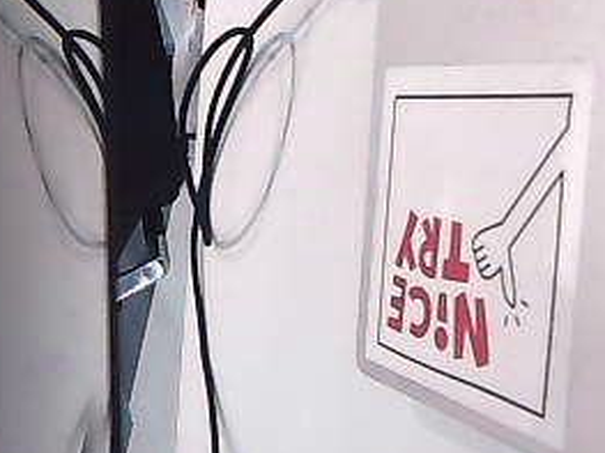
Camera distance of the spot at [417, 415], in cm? approx. 34.7cm
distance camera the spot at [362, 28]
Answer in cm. approx. 38.5cm
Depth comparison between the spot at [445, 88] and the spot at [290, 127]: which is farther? the spot at [290, 127]
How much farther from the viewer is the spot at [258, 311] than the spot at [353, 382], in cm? approx. 7.6cm
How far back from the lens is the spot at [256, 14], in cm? approx. 46.8cm
